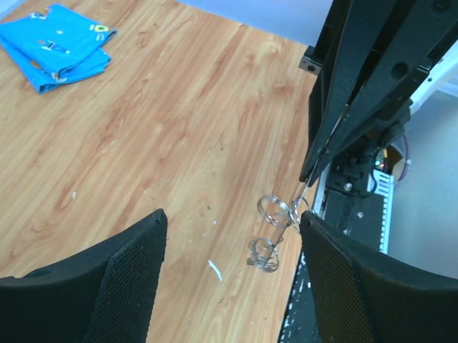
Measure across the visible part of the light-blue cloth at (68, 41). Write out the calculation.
Actual span ≈ 18.6 cm
Edge pixels: (15, 61), (107, 27)
Span in the image = √((107 - 15)² + (61 - 27)²) = 98 px
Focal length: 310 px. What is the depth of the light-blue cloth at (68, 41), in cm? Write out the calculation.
Distance from the camera = focal length × actual span / span in the image = 310 × 18.6 / 98 = 58.8 cm
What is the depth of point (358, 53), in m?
0.166
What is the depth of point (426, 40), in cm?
15.2
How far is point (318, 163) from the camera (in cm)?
18.7
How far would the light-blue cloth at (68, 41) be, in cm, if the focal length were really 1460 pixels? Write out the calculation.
Distance from the camera = focal length × actual span / span in the image = 1460 × 18.6 / 98 = 277.1 cm
